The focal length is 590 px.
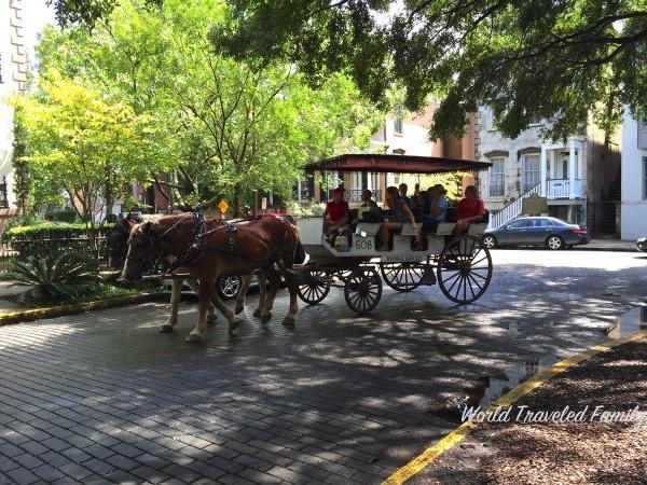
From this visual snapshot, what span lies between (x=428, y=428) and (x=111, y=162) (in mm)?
11481

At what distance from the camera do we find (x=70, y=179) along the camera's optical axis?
14172mm

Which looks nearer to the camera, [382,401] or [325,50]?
[382,401]

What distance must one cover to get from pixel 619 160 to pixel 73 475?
39.0 m

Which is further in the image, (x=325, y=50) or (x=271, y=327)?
(x=325, y=50)

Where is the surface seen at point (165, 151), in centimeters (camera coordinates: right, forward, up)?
(-408, 1516, 235)

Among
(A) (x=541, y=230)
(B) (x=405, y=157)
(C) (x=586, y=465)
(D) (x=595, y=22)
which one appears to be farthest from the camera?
(A) (x=541, y=230)

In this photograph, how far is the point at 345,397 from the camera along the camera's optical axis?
18.9ft

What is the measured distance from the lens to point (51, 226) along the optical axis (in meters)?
16.3

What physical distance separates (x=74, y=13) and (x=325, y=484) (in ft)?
24.9

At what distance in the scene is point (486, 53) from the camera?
46.0 feet

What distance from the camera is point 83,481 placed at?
4.09m

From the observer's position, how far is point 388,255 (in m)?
10.6

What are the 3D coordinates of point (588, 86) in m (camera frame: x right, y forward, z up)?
(7.37, 16.34, 4.34)

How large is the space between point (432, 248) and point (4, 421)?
25.7 feet

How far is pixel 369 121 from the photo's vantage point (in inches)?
829

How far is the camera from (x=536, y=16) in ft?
34.8

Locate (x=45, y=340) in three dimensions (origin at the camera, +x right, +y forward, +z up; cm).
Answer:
(-427, 902, -150)

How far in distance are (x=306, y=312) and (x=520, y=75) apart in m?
8.08

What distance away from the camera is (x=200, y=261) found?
849 cm

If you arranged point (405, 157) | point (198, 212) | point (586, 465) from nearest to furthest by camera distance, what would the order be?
1. point (586, 465)
2. point (198, 212)
3. point (405, 157)

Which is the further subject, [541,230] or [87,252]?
[541,230]

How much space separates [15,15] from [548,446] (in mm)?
24472
